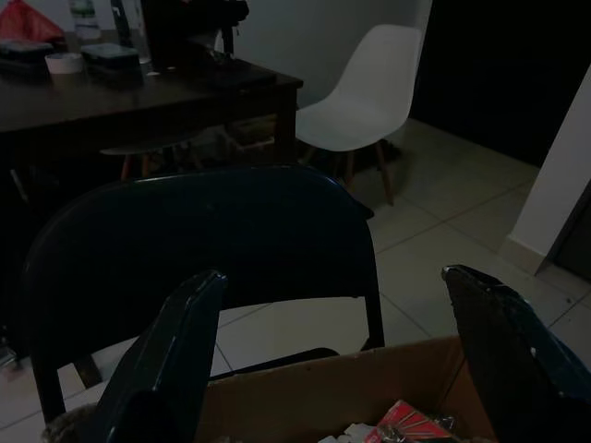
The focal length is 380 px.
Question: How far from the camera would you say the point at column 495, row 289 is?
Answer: 87 mm

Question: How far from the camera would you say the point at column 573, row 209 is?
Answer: 1223 mm

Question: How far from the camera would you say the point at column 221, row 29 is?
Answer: 1172 mm

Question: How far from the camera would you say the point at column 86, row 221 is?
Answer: 396 mm

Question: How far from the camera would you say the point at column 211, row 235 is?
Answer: 438 mm

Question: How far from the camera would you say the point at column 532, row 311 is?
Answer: 78 mm

